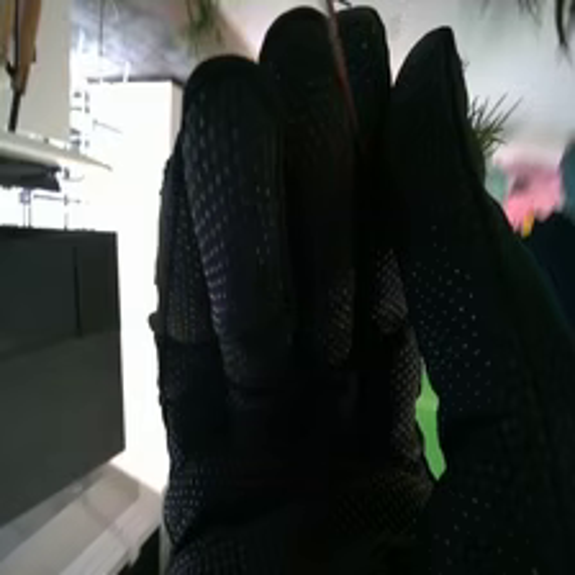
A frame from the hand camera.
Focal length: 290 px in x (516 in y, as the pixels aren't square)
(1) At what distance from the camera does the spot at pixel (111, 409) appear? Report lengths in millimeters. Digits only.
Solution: 784
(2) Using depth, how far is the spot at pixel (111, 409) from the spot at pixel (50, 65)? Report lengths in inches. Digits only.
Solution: 60.2
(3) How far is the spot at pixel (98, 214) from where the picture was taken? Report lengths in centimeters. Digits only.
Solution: 295.9
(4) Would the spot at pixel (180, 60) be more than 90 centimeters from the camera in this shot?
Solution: yes
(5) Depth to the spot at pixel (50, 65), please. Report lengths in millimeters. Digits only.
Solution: 1645
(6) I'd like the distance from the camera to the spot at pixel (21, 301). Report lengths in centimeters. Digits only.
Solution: 59.9
